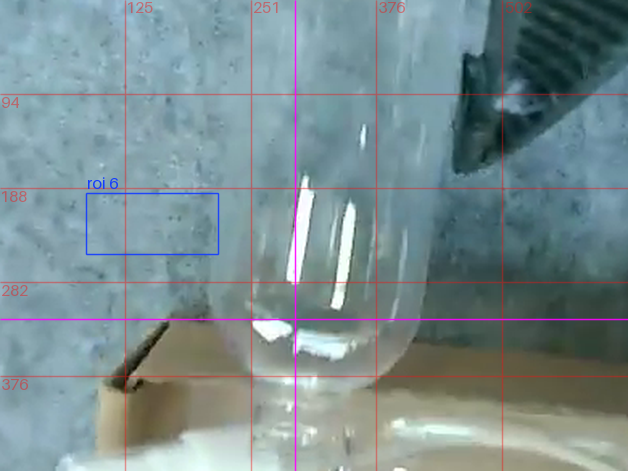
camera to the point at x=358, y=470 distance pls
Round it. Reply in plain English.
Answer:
The point at x=358, y=470 sits 0.20m from the camera.
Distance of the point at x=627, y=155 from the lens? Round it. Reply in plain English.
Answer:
The distance between the camera and the point at x=627, y=155 comes out to 0.17m.
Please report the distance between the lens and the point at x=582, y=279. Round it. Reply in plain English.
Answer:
The point at x=582, y=279 is at a depth of 0.18m.
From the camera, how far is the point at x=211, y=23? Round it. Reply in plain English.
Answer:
The scene depth at the point at x=211, y=23 is 0.17m.
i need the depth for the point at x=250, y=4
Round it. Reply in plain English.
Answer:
The distance between the lens and the point at x=250, y=4 is 0.17m.
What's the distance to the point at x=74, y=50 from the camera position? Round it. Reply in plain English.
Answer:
Looking through the camera, the point at x=74, y=50 is about 0.18m away.
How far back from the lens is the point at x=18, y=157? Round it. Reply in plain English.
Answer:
The point at x=18, y=157 is at a depth of 0.18m.
